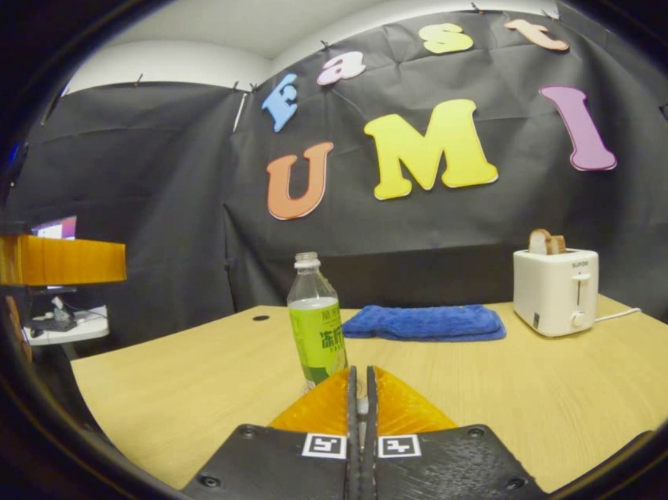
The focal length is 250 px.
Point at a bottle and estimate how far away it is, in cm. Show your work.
Position in the image: (313, 301)
Opposite edges: (291, 323), (340, 314)
Apparent size = √((340 - 291)² + (323 - 314)²) = 50 px
Physical size ≈ 5.9 cm
Depth = focal length · physical size / apparent size = 250 · 5.9 / 50 = 29.5 cm
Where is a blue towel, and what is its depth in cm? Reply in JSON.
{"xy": [469, 323], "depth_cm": 48.0}
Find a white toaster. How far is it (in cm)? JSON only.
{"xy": [555, 277], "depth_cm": 33.6}
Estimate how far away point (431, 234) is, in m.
0.670
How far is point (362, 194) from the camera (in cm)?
77.5
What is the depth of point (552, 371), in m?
0.251
